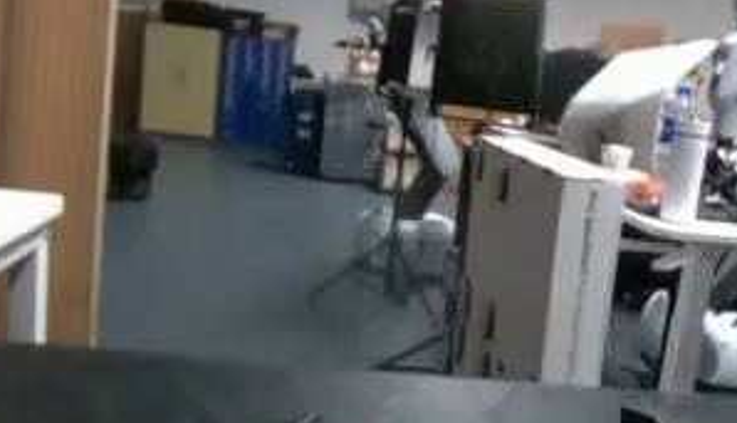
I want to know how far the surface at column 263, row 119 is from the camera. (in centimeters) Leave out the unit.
739.7
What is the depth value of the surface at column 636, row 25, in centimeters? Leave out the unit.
652.6
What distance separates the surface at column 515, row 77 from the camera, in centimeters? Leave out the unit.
222.2
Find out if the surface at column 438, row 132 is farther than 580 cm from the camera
no
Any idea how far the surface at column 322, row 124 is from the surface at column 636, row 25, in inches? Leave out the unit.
106.0
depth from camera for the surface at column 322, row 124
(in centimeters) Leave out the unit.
661.7
